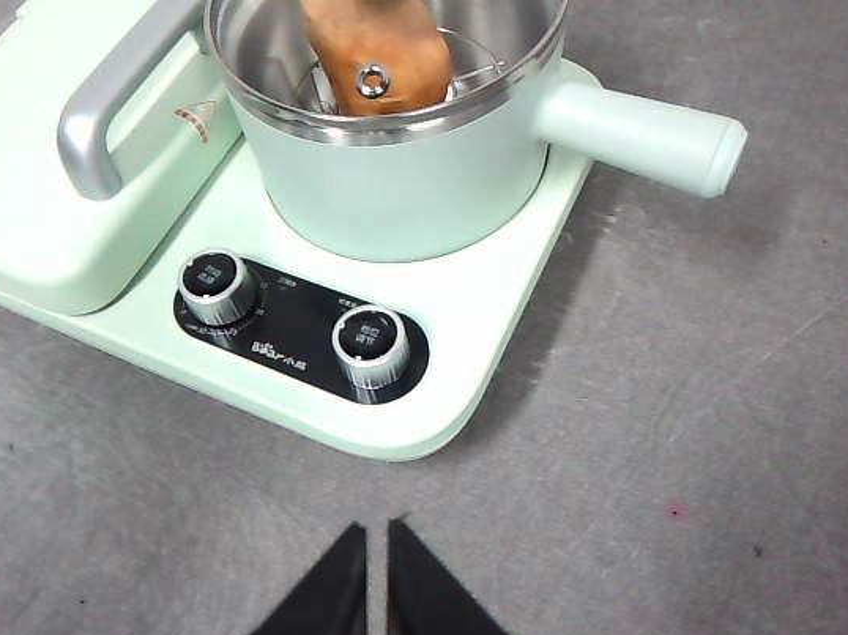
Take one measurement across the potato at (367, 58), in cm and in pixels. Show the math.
Real span ~ 6.0 cm
Opposite edges: (319, 58), (450, 58)
Span in the image = 450 - 319 = 131 px
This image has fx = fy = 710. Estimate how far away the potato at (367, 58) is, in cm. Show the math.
Depth = focal length * real span / span in the image = 710 * 6.0 / 131 = 32.5 cm
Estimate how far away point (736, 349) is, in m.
0.367
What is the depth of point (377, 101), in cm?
31.6
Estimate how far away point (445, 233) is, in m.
0.337
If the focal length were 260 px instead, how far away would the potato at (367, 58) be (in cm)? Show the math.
Depth = focal length * real span / span in the image = 260 * 6.0 / 131 = 11.9 cm
